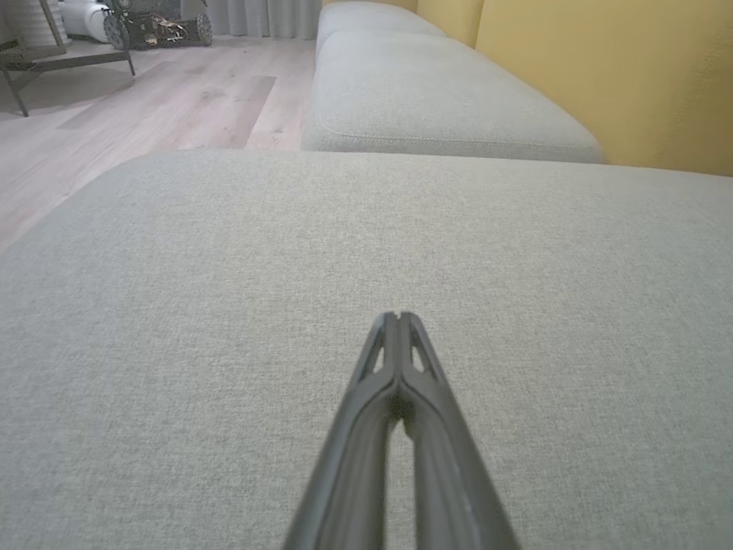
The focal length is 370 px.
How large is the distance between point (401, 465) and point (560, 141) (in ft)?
2.217

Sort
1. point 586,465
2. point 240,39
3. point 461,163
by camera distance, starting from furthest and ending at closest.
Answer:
point 240,39 > point 461,163 > point 586,465

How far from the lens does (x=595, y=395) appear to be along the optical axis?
0.203m

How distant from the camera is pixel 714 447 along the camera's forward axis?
0.599 feet

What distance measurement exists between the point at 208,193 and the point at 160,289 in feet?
0.458

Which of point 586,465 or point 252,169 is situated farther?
point 252,169

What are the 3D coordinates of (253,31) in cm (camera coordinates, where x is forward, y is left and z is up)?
(329.2, 96.1, 207.6)

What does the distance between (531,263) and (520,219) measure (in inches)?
2.57

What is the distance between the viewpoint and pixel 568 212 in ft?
1.129

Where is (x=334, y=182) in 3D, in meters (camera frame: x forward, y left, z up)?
(0.387, 0.031, 0.093)

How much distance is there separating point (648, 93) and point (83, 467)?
0.876 metres

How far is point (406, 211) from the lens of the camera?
340mm

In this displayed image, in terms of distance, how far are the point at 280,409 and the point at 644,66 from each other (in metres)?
0.824

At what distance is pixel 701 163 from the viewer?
60.9 cm

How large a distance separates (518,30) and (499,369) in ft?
4.108

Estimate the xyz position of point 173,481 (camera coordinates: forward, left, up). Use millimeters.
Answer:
(175, 90, -97)

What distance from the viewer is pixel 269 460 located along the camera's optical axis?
0.593 ft

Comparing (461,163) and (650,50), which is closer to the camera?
(461,163)

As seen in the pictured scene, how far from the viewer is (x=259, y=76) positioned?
223.0cm

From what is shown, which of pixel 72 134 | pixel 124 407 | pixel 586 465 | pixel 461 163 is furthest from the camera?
pixel 72 134

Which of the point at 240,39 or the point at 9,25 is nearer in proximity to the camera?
the point at 9,25

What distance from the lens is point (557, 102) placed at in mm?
891

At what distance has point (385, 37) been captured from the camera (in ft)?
3.988
